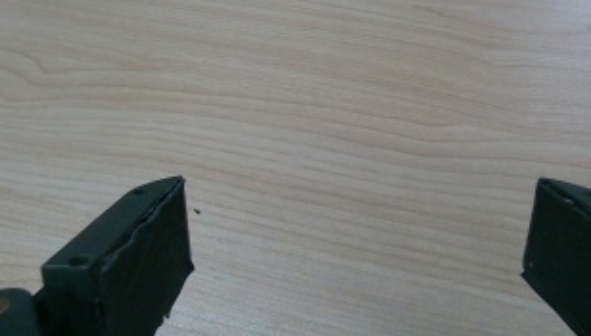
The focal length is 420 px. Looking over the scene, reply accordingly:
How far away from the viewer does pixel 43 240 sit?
0.17m

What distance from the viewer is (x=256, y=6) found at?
26.2 centimetres

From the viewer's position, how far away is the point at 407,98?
0.20 meters

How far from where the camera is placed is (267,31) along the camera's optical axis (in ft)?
0.80

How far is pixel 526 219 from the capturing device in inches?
5.88

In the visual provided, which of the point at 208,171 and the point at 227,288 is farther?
the point at 208,171

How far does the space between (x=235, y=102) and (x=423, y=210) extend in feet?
0.34

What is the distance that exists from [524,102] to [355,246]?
0.357 ft

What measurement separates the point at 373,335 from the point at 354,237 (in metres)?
0.04

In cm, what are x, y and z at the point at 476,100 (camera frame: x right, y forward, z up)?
(8.5, 19.0, 3.1)

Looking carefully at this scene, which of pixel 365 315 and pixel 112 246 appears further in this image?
pixel 365 315

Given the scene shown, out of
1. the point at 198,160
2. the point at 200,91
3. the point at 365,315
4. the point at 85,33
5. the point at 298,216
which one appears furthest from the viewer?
the point at 85,33

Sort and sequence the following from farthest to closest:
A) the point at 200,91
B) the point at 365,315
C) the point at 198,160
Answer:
the point at 200,91
the point at 198,160
the point at 365,315

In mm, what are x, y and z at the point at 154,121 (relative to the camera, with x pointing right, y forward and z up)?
(-67, 203, 22)

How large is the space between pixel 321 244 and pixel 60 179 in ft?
0.39

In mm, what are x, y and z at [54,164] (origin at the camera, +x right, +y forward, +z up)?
(-107, 192, 2)

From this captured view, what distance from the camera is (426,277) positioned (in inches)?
5.51

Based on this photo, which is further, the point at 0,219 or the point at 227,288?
the point at 0,219

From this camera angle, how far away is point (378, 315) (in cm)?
13.4

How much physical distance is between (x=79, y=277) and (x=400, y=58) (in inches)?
7.46

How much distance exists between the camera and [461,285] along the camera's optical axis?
0.14m

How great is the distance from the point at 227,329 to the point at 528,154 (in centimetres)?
13.6

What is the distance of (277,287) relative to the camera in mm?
144
